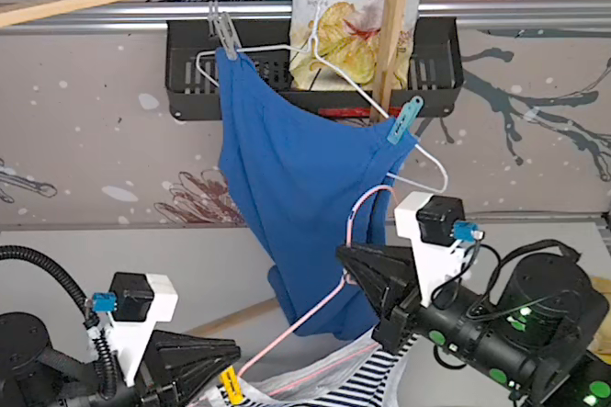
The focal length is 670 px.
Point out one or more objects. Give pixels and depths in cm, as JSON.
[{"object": "teal clothespin", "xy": [403, 125], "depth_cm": 71.7}, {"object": "cassava chips bag", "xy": [341, 1], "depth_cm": 87.0}, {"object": "white wire hanger", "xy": [312, 46], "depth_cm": 91.4}, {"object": "grey clothespin", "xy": [222, 23], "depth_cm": 79.6}]
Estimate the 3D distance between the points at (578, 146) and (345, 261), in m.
0.780
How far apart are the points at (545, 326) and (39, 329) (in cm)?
37.7
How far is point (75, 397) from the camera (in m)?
0.551
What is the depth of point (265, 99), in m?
0.833
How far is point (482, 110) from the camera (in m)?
1.131
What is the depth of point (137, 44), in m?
1.025
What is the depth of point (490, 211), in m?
1.287
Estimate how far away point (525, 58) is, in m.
1.056
